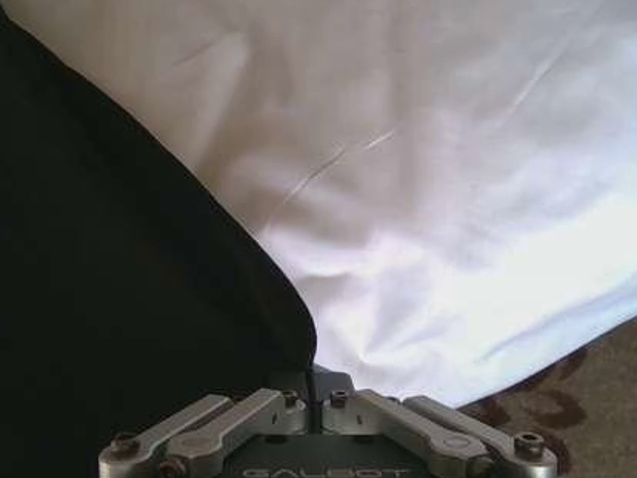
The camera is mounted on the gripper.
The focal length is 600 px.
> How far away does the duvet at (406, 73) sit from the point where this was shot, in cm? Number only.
29.9
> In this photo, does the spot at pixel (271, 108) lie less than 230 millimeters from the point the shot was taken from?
no
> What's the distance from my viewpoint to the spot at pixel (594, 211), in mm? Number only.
323
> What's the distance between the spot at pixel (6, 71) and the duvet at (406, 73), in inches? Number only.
7.9
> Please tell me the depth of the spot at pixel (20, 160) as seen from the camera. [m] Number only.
0.287
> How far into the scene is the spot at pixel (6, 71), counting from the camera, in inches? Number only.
11.6
